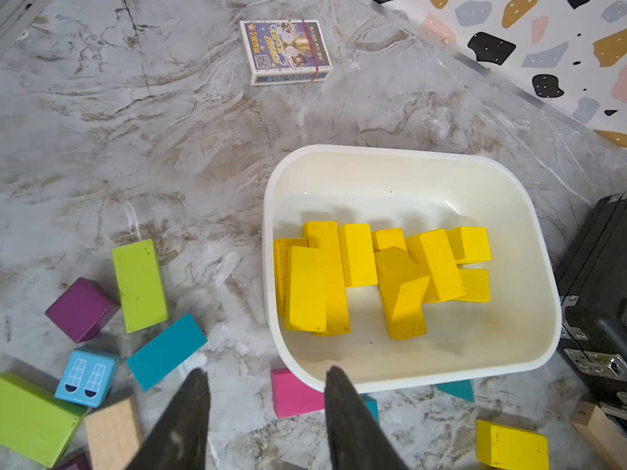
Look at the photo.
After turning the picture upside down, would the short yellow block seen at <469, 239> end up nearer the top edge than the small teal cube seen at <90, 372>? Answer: no
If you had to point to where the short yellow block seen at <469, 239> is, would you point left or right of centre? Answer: right
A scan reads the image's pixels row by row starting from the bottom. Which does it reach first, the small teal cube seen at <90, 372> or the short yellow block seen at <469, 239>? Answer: the small teal cube
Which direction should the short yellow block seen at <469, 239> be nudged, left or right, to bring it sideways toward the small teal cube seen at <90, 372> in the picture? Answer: left
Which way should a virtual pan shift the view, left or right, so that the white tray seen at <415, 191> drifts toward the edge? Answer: left
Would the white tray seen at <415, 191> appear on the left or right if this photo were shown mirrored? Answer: left
